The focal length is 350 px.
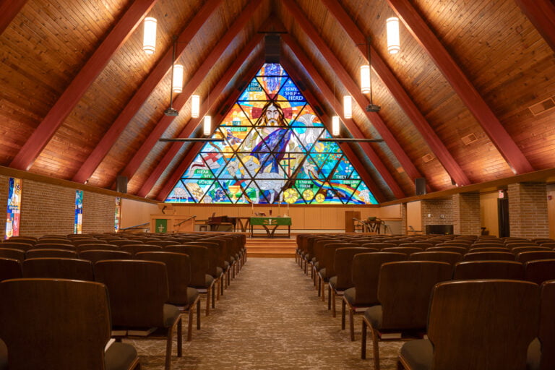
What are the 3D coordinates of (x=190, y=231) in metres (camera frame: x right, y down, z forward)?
(-3.52, 1.88, 14.33)

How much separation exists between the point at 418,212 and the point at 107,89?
11.2 m

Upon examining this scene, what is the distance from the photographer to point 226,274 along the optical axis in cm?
562

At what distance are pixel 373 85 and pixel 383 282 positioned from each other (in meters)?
10.4

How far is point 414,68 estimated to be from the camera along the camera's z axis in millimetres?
9289

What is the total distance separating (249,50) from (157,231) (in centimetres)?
806

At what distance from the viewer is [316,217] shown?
17.9 m

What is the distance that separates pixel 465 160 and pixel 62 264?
10399 millimetres

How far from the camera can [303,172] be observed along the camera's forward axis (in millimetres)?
17688

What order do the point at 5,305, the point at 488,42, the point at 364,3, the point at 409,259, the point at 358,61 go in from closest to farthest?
the point at 5,305, the point at 409,259, the point at 488,42, the point at 364,3, the point at 358,61

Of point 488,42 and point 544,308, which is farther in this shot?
point 488,42

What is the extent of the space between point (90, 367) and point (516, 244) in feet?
15.2

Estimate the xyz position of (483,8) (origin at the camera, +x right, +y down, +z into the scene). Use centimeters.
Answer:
(385, -330, 662)

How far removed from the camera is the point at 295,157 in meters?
17.8

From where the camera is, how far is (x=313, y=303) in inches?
170

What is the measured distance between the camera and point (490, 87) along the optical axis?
7.59 m

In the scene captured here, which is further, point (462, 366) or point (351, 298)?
point (351, 298)

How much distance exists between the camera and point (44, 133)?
781cm

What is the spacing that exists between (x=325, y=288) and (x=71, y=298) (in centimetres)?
460

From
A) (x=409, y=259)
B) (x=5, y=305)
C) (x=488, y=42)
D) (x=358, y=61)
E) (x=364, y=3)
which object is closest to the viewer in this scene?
(x=5, y=305)

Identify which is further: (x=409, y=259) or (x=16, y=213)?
(x=16, y=213)

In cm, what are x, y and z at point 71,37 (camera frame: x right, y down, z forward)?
(-421, -302, 723)

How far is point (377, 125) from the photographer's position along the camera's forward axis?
38.2 ft
